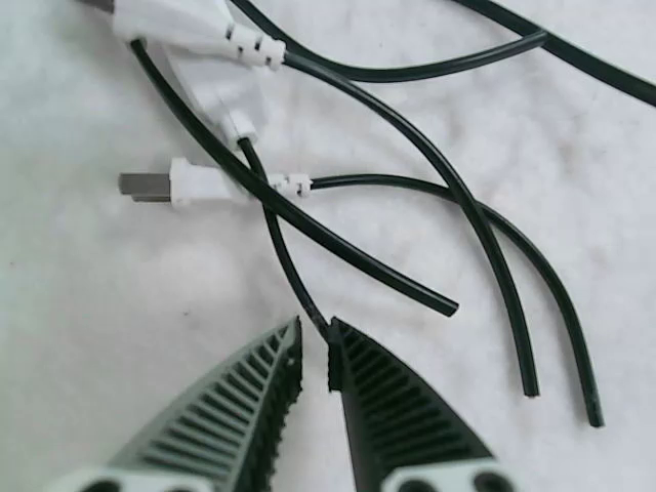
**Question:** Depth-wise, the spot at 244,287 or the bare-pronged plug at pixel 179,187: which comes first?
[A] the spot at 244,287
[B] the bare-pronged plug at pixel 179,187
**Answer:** [B]

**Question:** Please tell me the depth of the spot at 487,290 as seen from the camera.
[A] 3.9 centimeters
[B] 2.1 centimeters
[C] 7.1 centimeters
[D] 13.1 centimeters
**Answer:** [D]

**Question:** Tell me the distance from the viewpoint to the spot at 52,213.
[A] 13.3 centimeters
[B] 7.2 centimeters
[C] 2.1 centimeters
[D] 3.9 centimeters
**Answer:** [A]

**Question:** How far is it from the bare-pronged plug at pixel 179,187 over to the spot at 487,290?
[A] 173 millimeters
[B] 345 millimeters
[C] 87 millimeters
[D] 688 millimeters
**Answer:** [C]

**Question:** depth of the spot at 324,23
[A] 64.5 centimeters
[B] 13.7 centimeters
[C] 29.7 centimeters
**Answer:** [B]

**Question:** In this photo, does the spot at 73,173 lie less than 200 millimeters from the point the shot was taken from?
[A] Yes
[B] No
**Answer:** [A]

